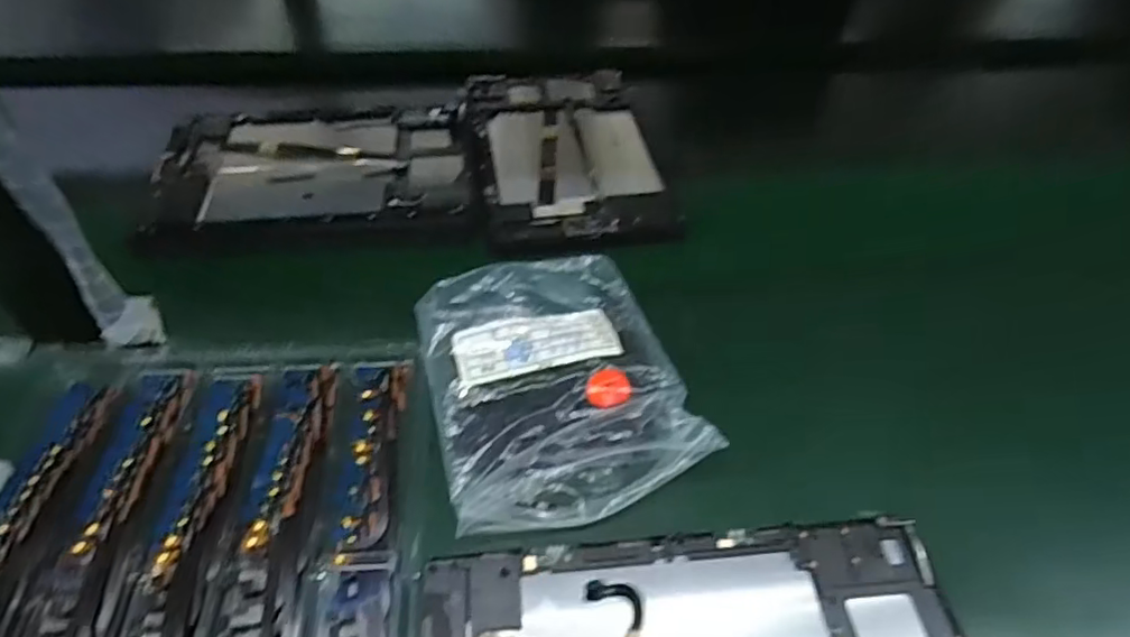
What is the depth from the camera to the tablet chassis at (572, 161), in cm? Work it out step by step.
Edge pixels: (478, 200), (674, 200)
Physical size parallel to the image plane: about 16.1 cm
Size in pixels = 674 - 478 = 196 px
Focal length: about 670 px
Depth = focal length * physical size / size in pixels = 670 * 16.1 / 196 = 55.0 cm
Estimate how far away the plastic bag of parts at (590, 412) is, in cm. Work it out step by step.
Edge pixels: (449, 496), (728, 441)
Physical size parallel to the image plane: about 16.6 cm
Size in pixels = sqrt((728 - 449)^2 + (496 - 441)^2) = 284 px
Depth = focal length * physical size / size in pixels = 670 * 16.6 / 284 = 39.2 cm
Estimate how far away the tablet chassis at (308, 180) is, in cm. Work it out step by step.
Edge pixels: (150, 178), (472, 169)
Physical size parallel to the image plane: about 24.7 cm
Size in pixels = sqrt((472 - 150)^2 + (178 - 169)^2) = 322 px
Depth = focal length * physical size / size in pixels = 670 * 24.7 / 322 = 51.4 cm
